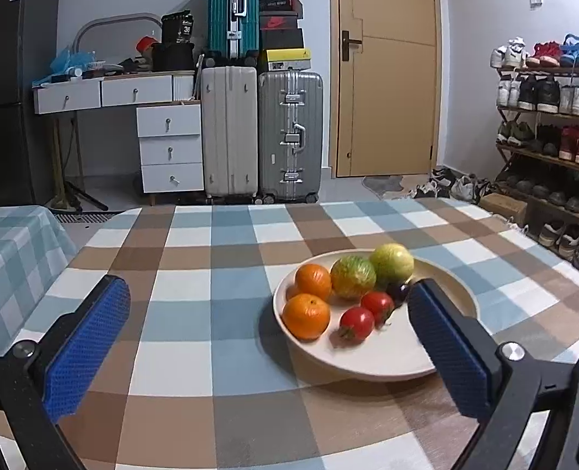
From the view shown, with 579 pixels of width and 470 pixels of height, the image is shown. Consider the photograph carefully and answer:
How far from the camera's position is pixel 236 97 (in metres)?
1.594

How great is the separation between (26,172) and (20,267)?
1.319 m

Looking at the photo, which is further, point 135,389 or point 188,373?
point 188,373

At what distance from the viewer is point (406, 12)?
6.558 ft

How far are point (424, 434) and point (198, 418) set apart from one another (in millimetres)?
158

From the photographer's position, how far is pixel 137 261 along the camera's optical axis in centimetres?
40.6

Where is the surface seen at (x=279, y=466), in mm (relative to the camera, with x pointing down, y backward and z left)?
(151, -178, 3)

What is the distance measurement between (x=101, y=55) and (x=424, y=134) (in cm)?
246.8

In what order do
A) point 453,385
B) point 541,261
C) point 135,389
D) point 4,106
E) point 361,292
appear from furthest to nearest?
point 4,106 → point 541,261 → point 361,292 → point 135,389 → point 453,385

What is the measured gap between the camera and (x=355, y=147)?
237.9 centimetres

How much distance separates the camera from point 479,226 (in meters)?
0.522

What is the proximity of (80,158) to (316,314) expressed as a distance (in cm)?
223.2

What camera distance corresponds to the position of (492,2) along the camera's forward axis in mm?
1556

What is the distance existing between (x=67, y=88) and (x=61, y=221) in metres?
0.729

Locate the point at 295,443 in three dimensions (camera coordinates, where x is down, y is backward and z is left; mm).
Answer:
(143, -196, -7)

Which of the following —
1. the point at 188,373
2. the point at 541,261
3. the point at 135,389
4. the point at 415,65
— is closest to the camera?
the point at 135,389

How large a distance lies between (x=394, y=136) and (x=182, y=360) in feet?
8.122

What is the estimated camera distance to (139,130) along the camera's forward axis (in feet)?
5.138

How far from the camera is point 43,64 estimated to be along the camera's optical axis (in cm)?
144.1

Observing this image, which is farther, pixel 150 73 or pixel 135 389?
pixel 150 73

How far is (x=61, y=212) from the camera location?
5.343 ft

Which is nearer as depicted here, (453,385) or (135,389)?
(453,385)

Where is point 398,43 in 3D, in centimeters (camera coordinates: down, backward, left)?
(-138.1, -209.3, -83.6)
